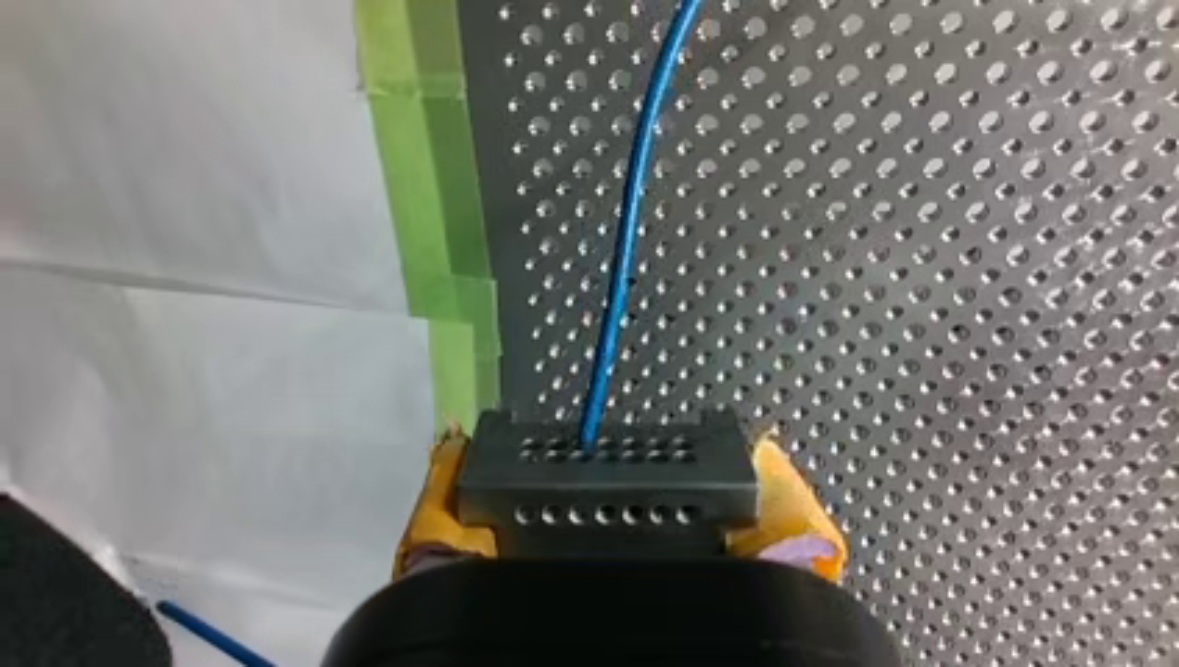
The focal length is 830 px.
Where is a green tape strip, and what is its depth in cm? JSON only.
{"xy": [410, 43], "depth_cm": 39.3}
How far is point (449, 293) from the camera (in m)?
0.451
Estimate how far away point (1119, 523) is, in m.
0.435
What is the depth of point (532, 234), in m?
0.425
